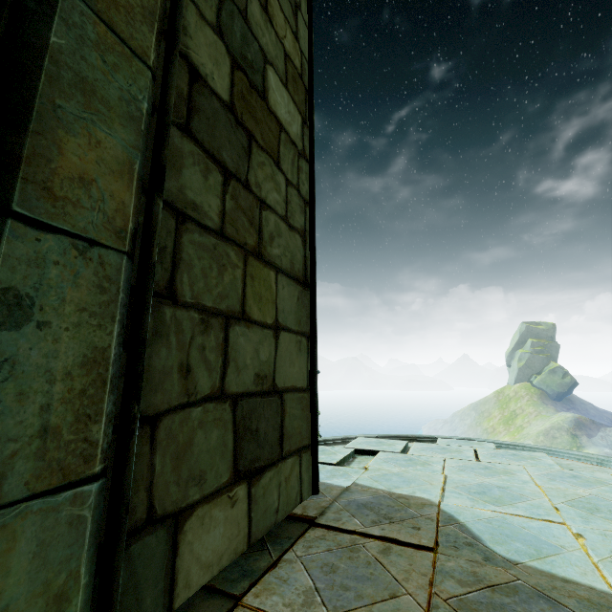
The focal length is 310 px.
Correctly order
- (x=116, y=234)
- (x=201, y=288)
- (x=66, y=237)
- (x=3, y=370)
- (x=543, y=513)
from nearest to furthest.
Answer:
(x=3, y=370) → (x=66, y=237) → (x=116, y=234) → (x=201, y=288) → (x=543, y=513)

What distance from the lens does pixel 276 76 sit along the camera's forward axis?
2.91 metres

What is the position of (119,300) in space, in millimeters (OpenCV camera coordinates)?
(-758, -21, 1241)

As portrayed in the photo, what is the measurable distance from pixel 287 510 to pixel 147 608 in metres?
1.20

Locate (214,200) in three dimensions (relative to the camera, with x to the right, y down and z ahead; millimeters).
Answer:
(-573, -663, 1919)

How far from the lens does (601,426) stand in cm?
4369

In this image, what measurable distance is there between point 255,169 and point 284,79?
1.37m

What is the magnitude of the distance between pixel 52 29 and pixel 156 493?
6.16 feet

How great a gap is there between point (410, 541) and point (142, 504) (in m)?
1.77

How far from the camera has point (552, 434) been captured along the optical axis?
146 feet

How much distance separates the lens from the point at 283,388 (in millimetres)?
2477

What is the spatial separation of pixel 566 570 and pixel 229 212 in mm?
3030

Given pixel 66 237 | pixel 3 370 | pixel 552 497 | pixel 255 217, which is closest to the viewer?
pixel 3 370

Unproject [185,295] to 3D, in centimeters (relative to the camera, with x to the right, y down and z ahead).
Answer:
(-64, -5, 163)

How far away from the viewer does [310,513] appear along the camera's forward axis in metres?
2.59

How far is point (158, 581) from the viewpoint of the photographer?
4.36 ft

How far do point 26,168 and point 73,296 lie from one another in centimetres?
43

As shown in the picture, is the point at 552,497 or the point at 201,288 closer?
the point at 201,288

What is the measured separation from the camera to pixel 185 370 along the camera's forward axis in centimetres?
158

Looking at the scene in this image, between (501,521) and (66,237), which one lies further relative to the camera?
(501,521)

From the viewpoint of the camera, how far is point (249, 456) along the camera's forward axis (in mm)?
1970

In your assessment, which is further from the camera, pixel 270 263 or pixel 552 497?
pixel 552 497

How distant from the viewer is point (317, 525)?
2.32 m
